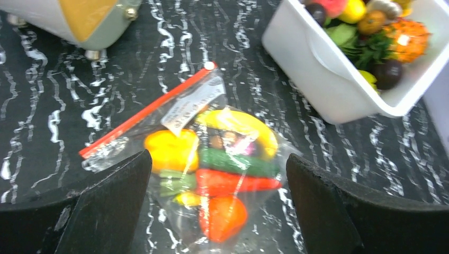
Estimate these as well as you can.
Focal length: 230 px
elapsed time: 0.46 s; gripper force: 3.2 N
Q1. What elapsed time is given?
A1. 0.46 s

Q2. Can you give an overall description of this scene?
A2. A clear plastic bag with a red strip along its top edge lies on a dark, marbled surface, with colourful toy-like fruits and vegetables in or under it. A white container holding more colourful produce sits at the upper right, and part of a pale object is visible at the upper left. Two dark gripper fingers reach in from the bottom of the view.

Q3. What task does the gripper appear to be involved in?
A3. It seems to be handling a clear bag of colourful produce.

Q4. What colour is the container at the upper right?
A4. White

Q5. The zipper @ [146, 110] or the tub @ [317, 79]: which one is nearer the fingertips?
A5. the zipper

